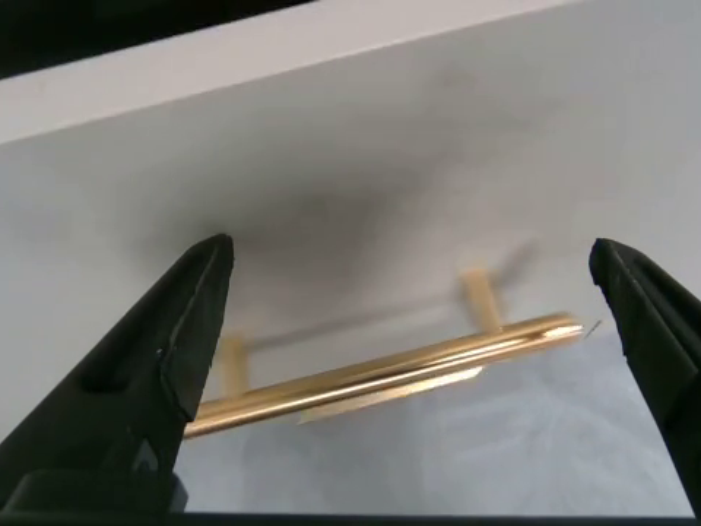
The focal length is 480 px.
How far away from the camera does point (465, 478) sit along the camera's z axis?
0.572 meters

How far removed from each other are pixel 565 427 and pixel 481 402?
0.104 metres

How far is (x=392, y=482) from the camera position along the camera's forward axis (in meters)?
0.587

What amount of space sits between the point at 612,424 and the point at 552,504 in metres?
0.119

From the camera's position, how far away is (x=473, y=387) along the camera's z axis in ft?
1.994

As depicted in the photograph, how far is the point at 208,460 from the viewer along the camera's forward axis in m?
0.636

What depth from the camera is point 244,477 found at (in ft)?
2.050

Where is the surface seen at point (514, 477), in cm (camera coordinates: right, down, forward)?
(19.6, 25.5, 56.0)

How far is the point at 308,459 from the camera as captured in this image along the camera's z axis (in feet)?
2.024

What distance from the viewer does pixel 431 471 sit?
58.2cm

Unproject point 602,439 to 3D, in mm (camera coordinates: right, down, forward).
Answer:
(301, 210, 554)

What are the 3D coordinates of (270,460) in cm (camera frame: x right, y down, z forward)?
(-10.0, 25.3, 62.3)

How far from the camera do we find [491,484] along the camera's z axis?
1.846 feet

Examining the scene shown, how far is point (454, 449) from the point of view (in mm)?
586

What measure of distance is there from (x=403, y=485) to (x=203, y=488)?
10.12 inches

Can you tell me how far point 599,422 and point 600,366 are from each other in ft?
0.228
